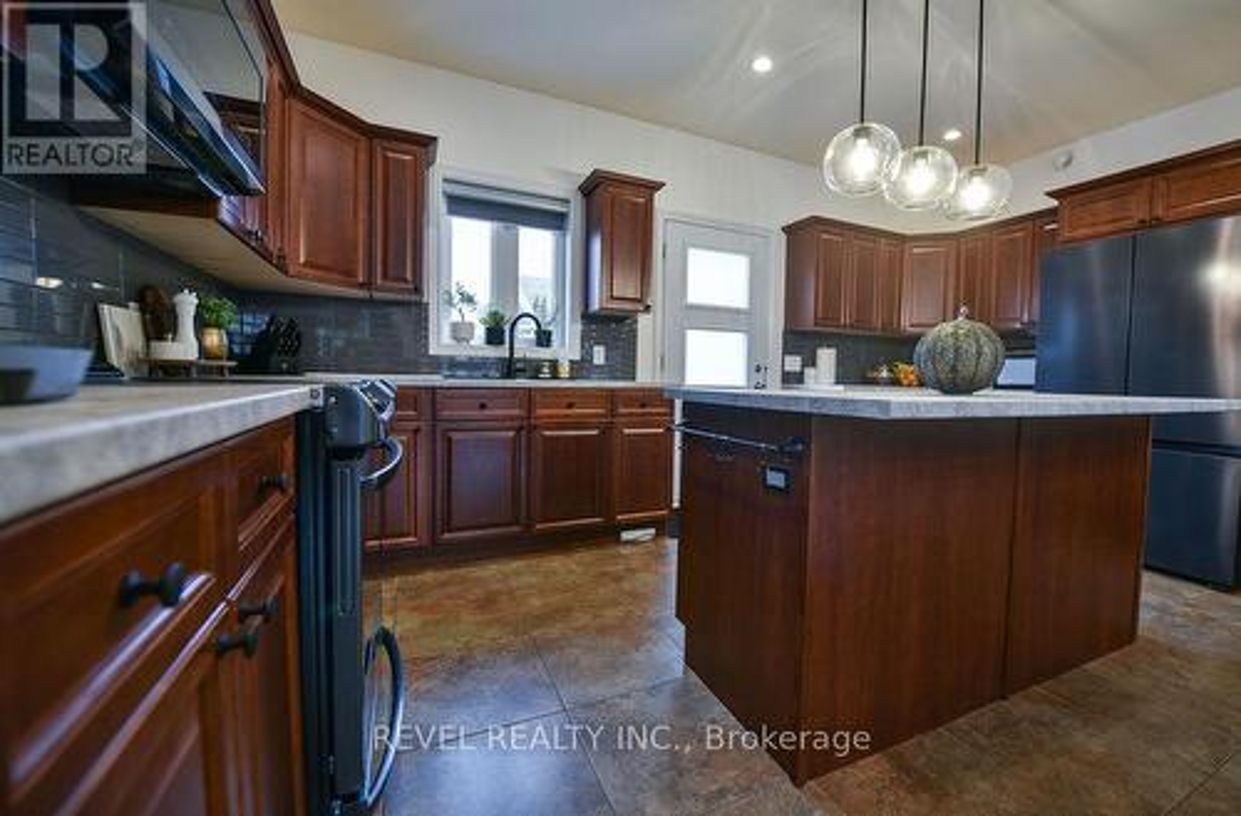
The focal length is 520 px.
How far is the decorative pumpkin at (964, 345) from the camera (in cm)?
149.0
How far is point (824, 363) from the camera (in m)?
4.18
